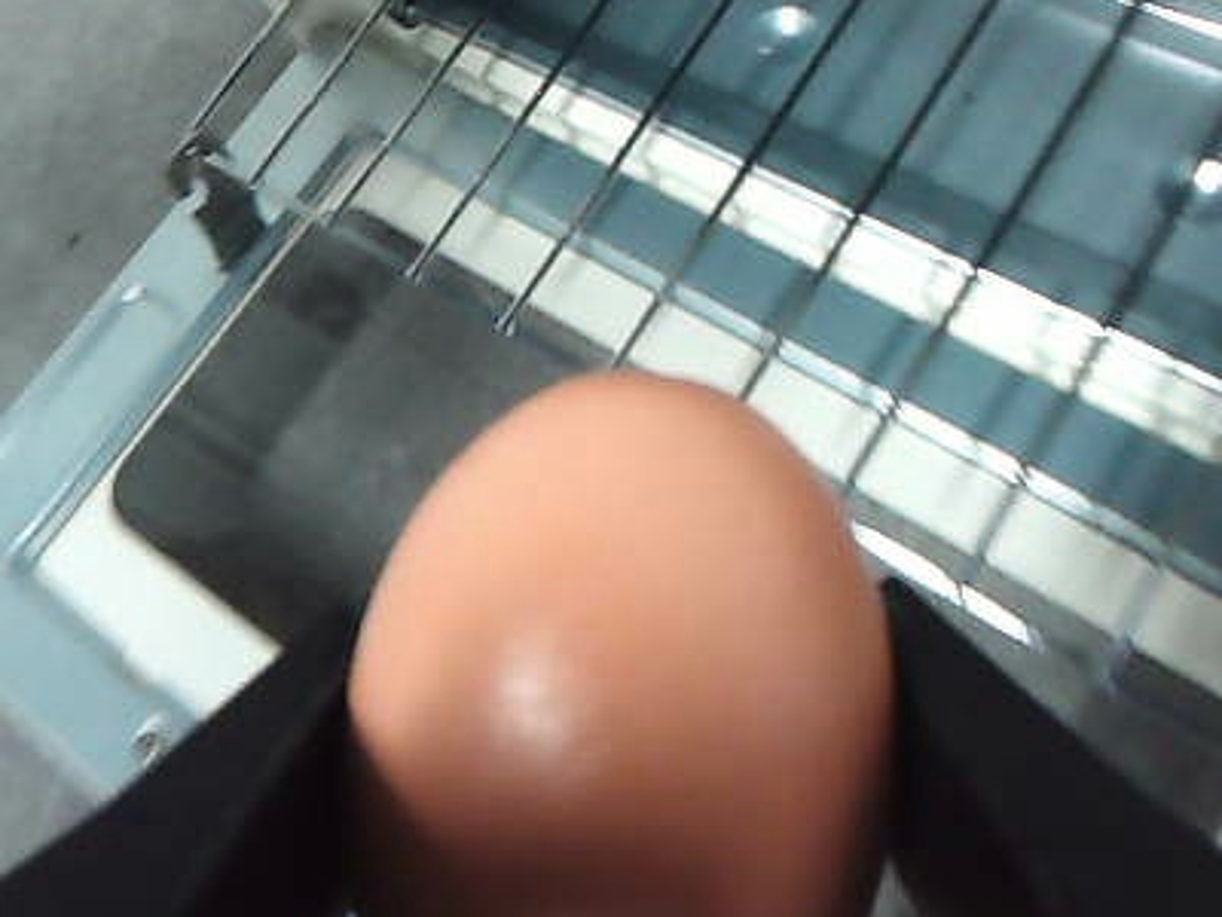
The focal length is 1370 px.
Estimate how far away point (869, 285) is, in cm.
29.8
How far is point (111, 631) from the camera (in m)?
0.33
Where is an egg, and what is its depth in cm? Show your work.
Position in the image: (624, 670)
Opposite edges: (349, 709), (890, 709)
Span in the image = 890 − 349 = 541 px
Real span ≈ 3.9 cm
Depth = focal length × real span ÷ span in the image = 1370 × 3.9 ÷ 541 = 9.9 cm
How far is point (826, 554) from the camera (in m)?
0.10
